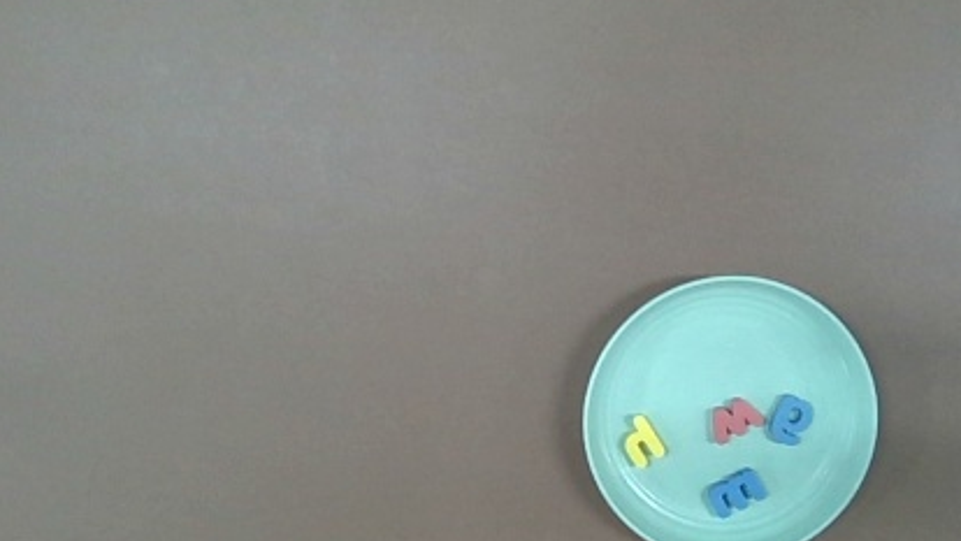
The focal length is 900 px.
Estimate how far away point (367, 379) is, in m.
0.633
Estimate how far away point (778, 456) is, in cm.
63.1
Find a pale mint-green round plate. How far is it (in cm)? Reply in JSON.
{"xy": [716, 340], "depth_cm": 62.3}
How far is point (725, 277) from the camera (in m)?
0.590
